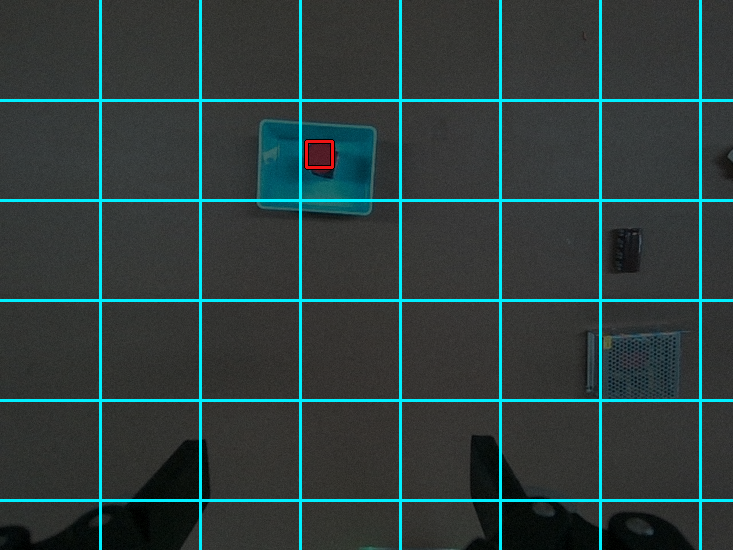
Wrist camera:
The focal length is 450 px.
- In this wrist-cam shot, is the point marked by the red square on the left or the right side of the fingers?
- Left
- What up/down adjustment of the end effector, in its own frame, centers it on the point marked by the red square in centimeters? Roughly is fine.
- Up by 18 centimetres
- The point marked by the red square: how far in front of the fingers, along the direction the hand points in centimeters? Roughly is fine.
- 38 centimetres
